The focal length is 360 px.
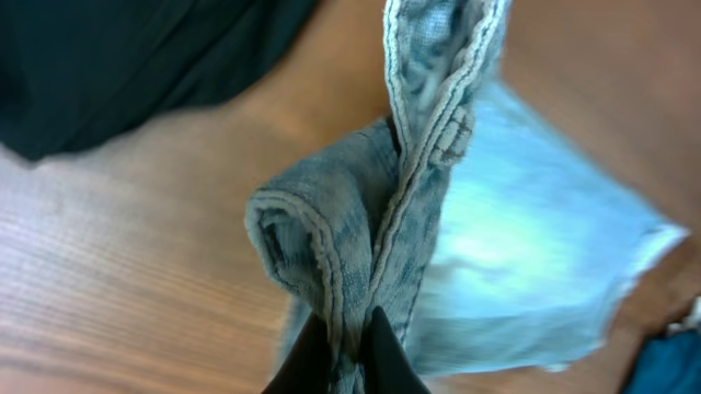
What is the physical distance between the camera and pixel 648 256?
413 millimetres

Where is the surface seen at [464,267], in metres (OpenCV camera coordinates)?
(0.103, 0.063, 0.321)

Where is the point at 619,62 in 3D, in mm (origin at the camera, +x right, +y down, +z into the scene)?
(234, -118, 307)

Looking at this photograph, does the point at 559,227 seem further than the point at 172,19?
Yes

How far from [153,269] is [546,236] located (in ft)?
1.117

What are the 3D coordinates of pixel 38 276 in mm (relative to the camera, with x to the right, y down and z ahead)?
(-202, 51, 228)

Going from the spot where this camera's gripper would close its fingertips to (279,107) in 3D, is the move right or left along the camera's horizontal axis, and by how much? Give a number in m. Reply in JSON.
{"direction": "left", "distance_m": 0.047}

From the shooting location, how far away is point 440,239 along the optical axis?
0.304 meters

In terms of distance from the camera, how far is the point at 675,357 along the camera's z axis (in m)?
0.482

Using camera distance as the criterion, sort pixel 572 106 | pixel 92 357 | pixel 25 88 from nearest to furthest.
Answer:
pixel 25 88 → pixel 92 357 → pixel 572 106

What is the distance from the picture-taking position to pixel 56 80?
7.48 inches

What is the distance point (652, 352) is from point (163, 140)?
2.117 ft

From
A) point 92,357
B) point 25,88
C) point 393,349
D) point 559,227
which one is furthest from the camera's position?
point 559,227

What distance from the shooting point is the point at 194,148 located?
22.9 cm

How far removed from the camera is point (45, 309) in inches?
9.30

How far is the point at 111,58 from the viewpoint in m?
0.192

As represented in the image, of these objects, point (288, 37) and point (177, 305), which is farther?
point (177, 305)

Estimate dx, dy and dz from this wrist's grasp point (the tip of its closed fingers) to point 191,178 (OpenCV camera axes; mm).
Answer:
(-105, -46, 139)

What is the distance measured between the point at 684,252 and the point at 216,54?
1.857ft

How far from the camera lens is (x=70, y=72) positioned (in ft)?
0.625

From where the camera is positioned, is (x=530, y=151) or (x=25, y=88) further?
(x=530, y=151)

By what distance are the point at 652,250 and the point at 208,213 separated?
1.577ft

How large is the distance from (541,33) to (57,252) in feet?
1.240

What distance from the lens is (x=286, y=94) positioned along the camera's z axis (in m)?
0.234

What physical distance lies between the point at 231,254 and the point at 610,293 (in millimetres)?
425

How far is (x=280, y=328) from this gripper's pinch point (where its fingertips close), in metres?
0.225

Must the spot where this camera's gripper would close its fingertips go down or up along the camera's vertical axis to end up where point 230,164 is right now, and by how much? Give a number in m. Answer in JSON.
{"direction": "up", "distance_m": 0.056}
